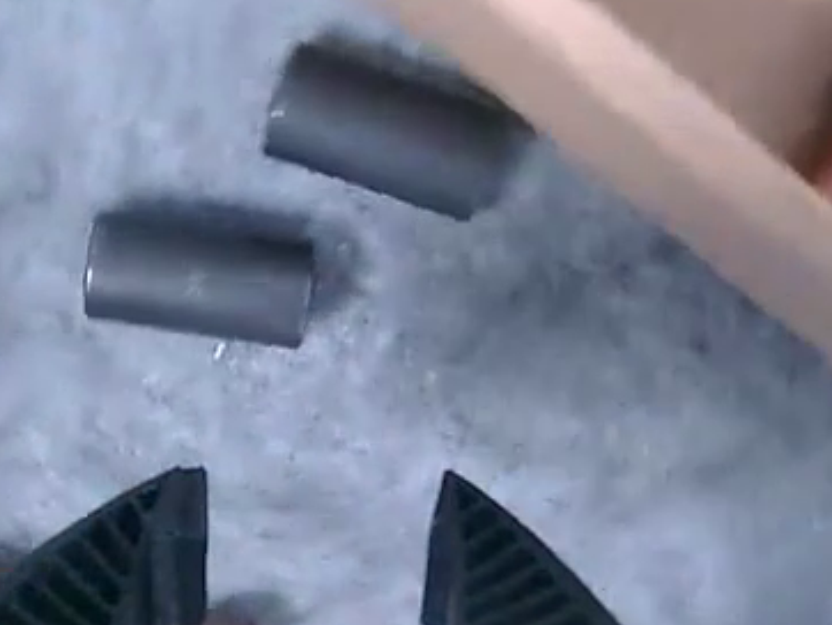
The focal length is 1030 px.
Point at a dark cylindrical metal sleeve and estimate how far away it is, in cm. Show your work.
Location: (162, 269)
Edges: (89, 260), (311, 295)
Size in pixels = √((311 - 89)² + (295 - 260)²) = 225 px
Physical size ≈ 3.4 cm
Distance = focal length · physical size / size in pixels = 1030 · 3.4 / 225 = 15.6 cm
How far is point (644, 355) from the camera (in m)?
0.18
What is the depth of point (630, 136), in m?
0.11
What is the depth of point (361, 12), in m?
0.16
